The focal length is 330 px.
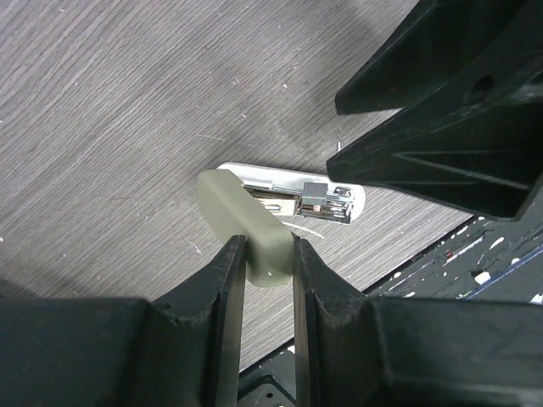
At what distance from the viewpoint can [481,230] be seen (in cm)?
27.2

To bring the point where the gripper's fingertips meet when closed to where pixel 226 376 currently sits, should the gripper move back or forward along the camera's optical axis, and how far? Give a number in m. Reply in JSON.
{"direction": "back", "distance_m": 0.059}

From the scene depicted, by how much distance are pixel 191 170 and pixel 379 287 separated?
183 mm

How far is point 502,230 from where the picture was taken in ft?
0.898

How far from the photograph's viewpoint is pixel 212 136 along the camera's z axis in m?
0.234

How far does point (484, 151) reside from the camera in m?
0.123

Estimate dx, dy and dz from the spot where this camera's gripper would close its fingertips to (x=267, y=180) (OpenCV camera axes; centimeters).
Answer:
(0.0, -3.4, 7.6)

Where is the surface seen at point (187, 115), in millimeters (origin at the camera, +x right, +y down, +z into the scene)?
(-57, -61, 228)

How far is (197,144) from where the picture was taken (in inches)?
9.25

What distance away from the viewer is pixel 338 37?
0.718ft

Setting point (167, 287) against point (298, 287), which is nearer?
point (298, 287)

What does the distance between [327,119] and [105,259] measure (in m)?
0.199

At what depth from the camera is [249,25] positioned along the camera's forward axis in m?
0.213

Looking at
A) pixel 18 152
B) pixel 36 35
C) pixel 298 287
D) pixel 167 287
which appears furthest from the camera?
pixel 167 287

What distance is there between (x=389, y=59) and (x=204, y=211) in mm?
129

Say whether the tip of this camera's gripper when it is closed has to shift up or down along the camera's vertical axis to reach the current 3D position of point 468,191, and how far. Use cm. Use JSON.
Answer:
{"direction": "up", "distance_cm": 2.3}

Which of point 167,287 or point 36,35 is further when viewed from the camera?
point 167,287

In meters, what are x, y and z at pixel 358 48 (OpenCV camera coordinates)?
(0.058, -0.105, 0.222)

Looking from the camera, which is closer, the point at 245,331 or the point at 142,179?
the point at 142,179

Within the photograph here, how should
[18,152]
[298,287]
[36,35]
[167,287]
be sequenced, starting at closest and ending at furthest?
[298,287] → [36,35] → [18,152] → [167,287]

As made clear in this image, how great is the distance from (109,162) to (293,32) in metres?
0.154

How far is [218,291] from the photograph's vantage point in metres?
0.085

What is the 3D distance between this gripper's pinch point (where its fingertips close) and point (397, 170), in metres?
0.066

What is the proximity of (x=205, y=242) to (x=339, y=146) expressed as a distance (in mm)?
125

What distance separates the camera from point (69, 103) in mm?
220

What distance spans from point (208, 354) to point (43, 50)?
0.235 meters

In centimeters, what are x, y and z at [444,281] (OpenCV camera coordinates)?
(14.9, 6.6, 28.5)
